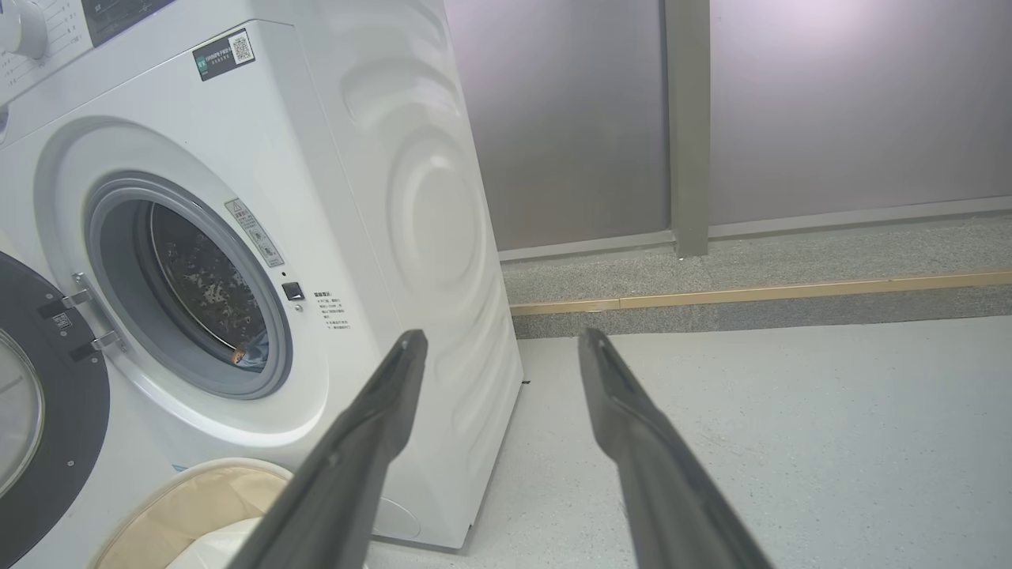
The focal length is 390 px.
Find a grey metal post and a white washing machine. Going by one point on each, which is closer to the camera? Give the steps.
Grey metal post: at (687, 118), depth ≈ 104.4 cm
White washing machine: at (426, 197), depth ≈ 55.3 cm
Comparison: 55.3 < 104.4
Closer: white washing machine
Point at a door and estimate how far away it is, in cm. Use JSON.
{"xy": [71, 411], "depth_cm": 52.2}
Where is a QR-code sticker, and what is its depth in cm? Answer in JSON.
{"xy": [226, 54], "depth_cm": 32.7}
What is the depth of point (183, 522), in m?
0.591
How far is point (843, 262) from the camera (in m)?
0.957
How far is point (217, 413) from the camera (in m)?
0.619
